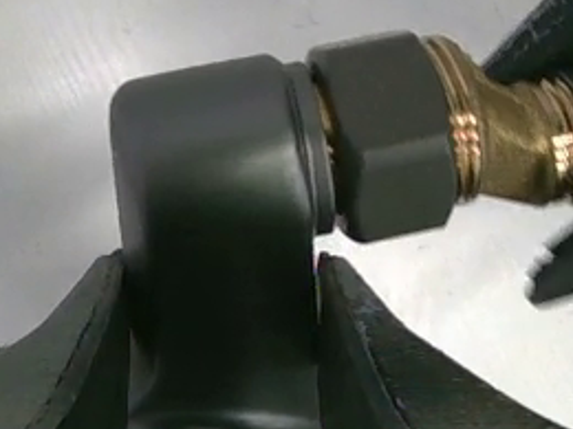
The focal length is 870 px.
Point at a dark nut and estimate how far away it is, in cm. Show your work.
Position in the image: (377, 84)
Edge pixels: (369, 38), (407, 232)
Span in the image = sqrt((407 - 369)^2 + (232 - 38)^2) = 198 px
Physical span: about 2.8 cm
Depth = focal length * physical span / span in the image = 870 * 2.8 / 198 = 12.3 cm
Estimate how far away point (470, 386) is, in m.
0.092
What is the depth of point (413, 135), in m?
0.116
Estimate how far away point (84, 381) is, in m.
0.094
